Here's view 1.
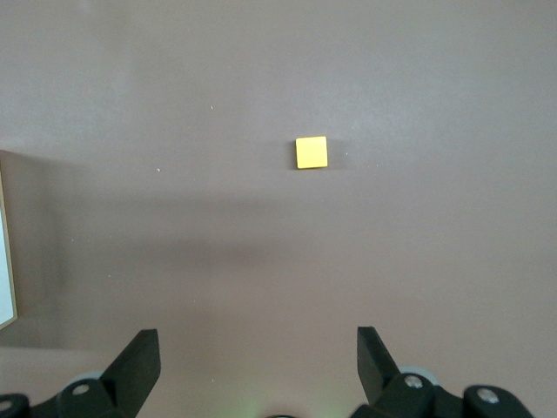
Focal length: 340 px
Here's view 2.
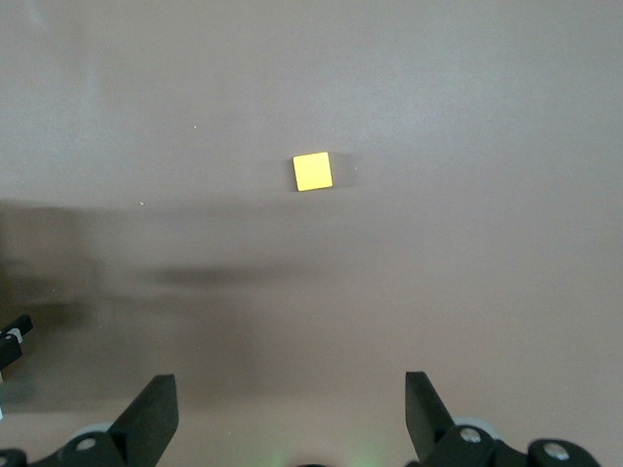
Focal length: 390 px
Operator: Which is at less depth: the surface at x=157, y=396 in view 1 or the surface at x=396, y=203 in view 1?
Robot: The surface at x=396, y=203 in view 1.
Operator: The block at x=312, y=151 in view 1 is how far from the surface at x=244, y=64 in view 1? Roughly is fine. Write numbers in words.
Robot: Twenty centimetres.
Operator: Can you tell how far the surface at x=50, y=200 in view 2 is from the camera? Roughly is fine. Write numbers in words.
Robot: Sixty-four centimetres.
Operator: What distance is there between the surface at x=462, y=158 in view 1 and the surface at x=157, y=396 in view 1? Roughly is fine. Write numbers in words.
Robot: Seventy-seven centimetres.
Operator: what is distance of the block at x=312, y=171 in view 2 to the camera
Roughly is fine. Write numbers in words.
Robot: Fifty-six centimetres.
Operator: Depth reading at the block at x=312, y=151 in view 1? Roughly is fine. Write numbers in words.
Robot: Fifty-six centimetres.
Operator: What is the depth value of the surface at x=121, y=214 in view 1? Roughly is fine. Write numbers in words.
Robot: Sixty-five centimetres.
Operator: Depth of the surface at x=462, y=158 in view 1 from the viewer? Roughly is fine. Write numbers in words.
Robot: Fifty-nine centimetres.
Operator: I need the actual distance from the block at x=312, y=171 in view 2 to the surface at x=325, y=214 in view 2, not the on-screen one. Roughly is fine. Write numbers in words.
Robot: Eight centimetres.
